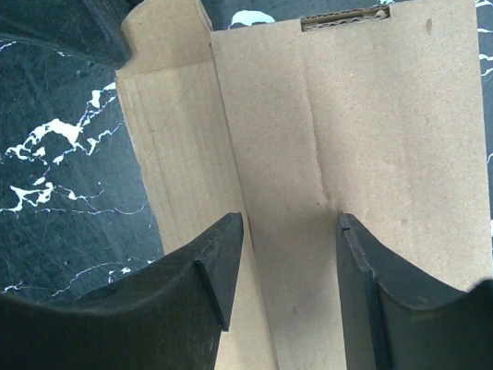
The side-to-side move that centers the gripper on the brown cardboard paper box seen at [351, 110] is one inch right.
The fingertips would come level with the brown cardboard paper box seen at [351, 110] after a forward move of one inch.
